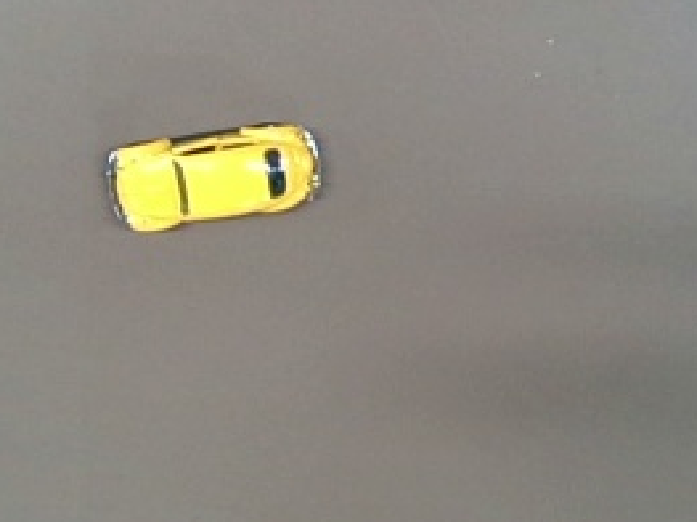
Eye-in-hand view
Looking at this photo, what's the depth of the car located at <213, 176>?
(1) 224 mm (2) 527 mm (3) 344 mm
(2)
how far away is point <27, 414> from the camera in this shot
(1) 591 mm (2) 363 mm (3) 962 mm
(1)
Tell me if point <6, 11> is nearer to the camera than 1000 mm.
(1) Yes (2) No
(1)
the depth at point <133, 19>?
(1) 540 mm (2) 1800 mm (3) 986 mm (4) 3285 mm
(1)
is point <205, 396> closer than 1000 mm to the camera
(1) No (2) Yes
(2)
Give an estimate of the distance between the car located at <213, 176> and point <133, 19>.
(1) 98 mm (2) 57 mm (3) 168 mm
(1)
